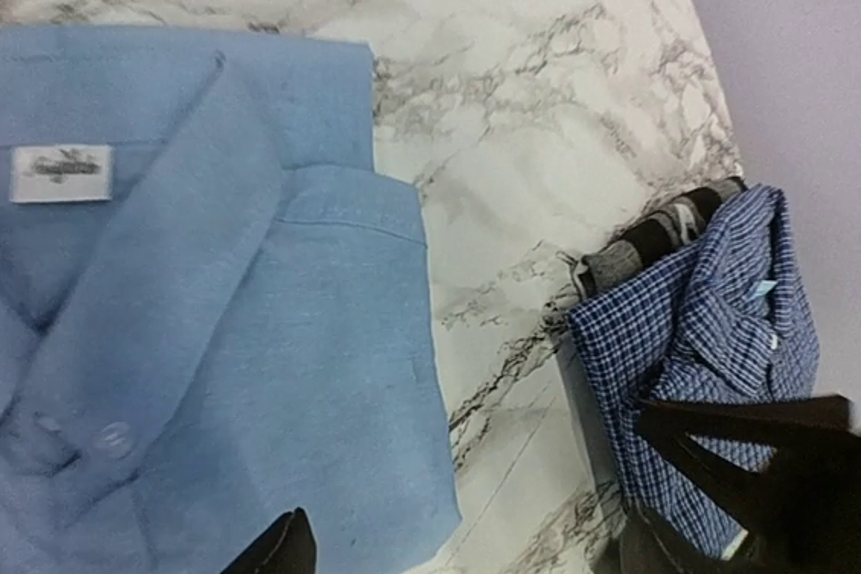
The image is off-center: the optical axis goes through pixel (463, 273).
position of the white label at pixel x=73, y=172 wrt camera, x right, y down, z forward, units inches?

(-4.7, -1.2, 4.9)

